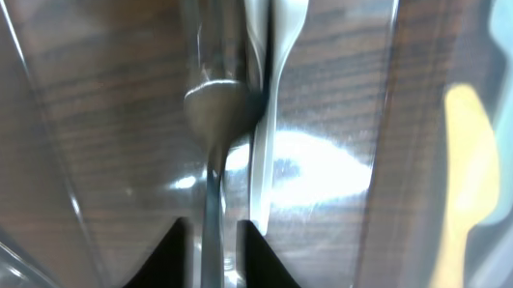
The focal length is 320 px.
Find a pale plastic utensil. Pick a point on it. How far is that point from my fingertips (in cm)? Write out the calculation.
Where the fingertips would meet: pixel (212, 231), depth ≈ 9.5 cm
Pale plastic utensil: pixel (472, 180), depth ≈ 15.7 cm
Forward = object depth - fingertip depth = 15.7 - 9.5 = 6.2 cm
Right of the fingertips ≈ 13.1 cm
Down from the fingertips ≈ -0.3 cm
Straight-line distance = sqrt(forward^2 + right^2 + down^2) = sqrt(6.2^2 + 13.1^2 + (-0.3)^2) = 14.5 cm
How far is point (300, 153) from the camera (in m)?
0.157
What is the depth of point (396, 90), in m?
0.140
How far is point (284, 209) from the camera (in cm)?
17.4
